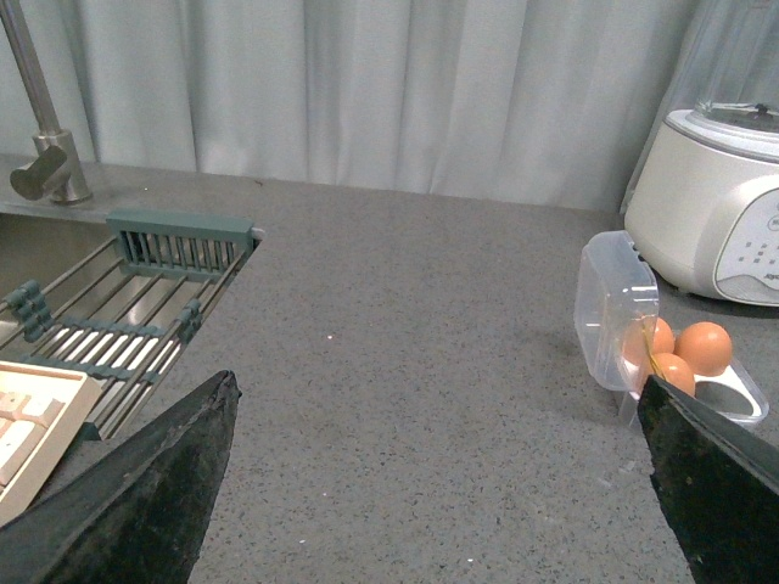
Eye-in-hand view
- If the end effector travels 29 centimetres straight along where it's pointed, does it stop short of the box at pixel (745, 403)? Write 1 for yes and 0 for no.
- 0
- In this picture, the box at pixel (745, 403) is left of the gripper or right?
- Confirmed: right.
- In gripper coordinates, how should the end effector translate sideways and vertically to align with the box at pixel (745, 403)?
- Move 25.9 centimetres to the right and 17.9 centimetres down.
